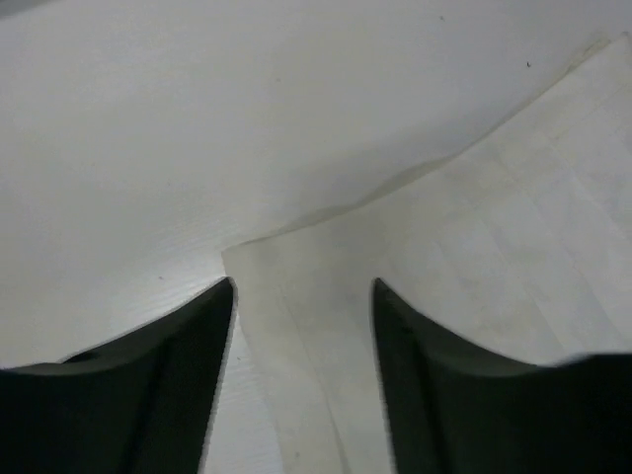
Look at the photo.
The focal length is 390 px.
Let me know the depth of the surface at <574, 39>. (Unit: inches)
10.7
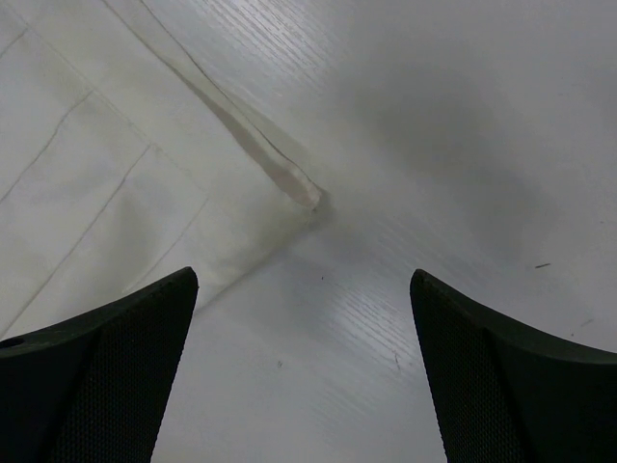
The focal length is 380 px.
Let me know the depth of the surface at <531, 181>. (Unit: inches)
7.3
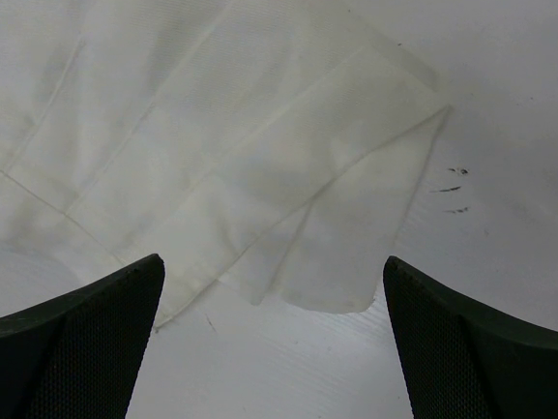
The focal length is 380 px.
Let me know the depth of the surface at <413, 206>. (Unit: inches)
8.3
